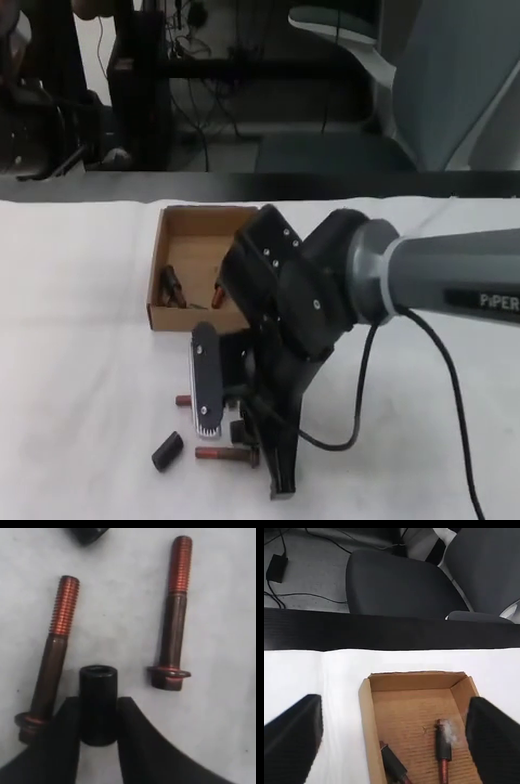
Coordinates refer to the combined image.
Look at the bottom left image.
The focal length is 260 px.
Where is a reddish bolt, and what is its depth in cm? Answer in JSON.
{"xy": [49, 662], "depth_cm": 11.4}
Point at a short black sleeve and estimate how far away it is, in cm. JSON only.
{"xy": [98, 688], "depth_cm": 10.4}
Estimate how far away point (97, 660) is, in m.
0.13
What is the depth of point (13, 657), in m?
0.12
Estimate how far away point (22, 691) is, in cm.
12.3
